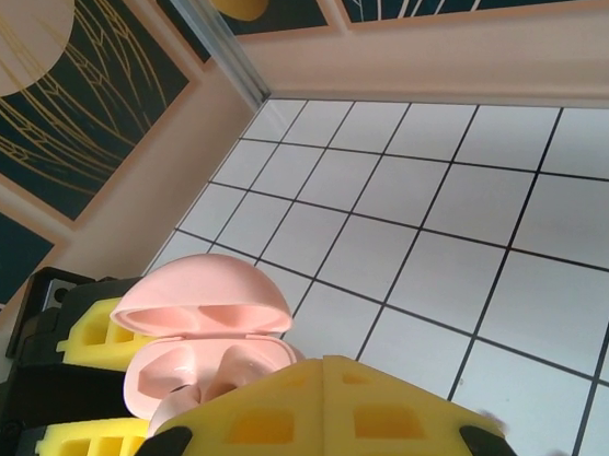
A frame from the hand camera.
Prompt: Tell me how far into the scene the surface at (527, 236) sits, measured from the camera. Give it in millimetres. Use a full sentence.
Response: The estimated depth of the surface at (527, 236) from the camera is 434 millimetres.

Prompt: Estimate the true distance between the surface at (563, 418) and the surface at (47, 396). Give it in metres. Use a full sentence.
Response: Taking depth into account, the surface at (563, 418) and the surface at (47, 396) are 0.363 metres apart.

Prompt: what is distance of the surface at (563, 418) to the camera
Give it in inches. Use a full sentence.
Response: From the viewpoint of this photo, the surface at (563, 418) is 13.3 inches away.

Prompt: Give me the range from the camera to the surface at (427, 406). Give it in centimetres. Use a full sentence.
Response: Looking through the camera, the surface at (427, 406) is about 6.8 centimetres away.

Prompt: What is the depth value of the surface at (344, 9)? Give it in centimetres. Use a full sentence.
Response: From the lens, the surface at (344, 9) is about 59.2 centimetres away.

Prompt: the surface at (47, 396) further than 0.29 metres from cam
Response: No.

